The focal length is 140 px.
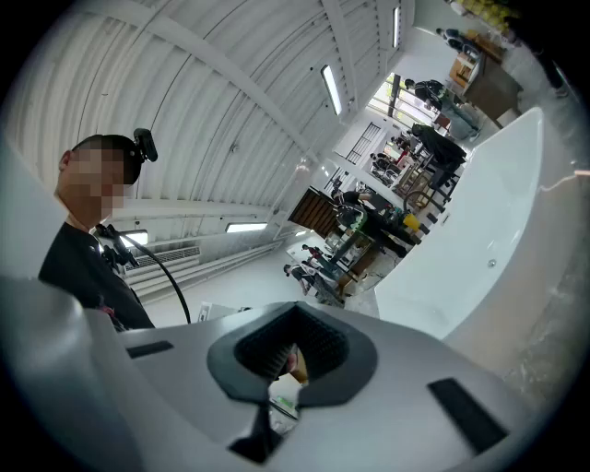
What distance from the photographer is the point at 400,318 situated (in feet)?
1.633

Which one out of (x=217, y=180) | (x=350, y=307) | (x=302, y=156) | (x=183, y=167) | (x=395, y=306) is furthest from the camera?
(x=302, y=156)

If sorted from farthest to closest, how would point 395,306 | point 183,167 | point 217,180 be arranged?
point 217,180 > point 183,167 > point 395,306

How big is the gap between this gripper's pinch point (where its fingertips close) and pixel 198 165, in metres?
1.856

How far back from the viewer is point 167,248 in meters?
1.603

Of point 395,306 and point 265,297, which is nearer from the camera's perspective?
point 395,306

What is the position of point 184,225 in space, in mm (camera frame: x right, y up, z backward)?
(-1576, 121, -1669)

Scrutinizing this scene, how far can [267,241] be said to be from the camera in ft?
13.536

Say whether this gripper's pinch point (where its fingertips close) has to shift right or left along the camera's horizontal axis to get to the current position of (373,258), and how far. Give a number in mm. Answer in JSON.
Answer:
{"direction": "right", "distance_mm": 1773}

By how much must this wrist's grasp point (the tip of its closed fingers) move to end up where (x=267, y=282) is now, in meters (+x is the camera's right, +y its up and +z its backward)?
(-0.693, -1.157, -3.211)

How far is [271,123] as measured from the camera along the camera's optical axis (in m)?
1.653

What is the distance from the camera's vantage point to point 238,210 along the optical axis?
7.490 ft

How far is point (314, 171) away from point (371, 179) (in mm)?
1370

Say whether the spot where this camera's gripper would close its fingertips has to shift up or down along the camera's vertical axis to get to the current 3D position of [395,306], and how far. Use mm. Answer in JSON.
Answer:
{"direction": "down", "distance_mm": 325}

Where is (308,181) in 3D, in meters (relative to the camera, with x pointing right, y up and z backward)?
(0.317, 1.351, -3.420)

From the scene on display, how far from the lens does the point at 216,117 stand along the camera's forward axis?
3.569 feet

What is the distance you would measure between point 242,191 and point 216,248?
1.269 m

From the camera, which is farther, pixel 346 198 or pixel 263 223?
pixel 263 223

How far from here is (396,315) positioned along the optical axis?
53.0cm

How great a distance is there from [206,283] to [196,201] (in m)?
1.634

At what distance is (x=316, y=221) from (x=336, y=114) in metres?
3.066

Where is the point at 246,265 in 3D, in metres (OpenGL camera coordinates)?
(-1.226, -0.774, -3.306)

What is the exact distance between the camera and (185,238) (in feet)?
5.669

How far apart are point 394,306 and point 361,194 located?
1.510 m

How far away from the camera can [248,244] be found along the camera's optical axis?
3431 millimetres

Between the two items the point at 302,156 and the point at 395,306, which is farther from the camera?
the point at 302,156

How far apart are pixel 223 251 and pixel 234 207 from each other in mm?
1148
